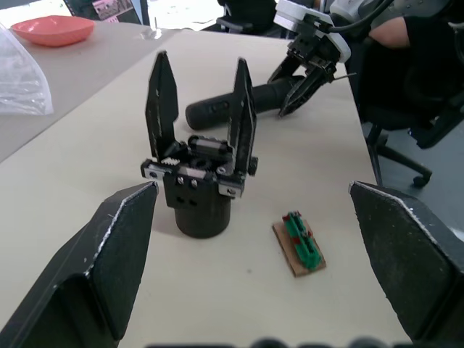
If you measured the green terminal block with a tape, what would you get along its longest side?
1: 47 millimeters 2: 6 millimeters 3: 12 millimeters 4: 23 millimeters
1
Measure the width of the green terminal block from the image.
14 millimeters
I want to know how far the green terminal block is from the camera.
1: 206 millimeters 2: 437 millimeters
1
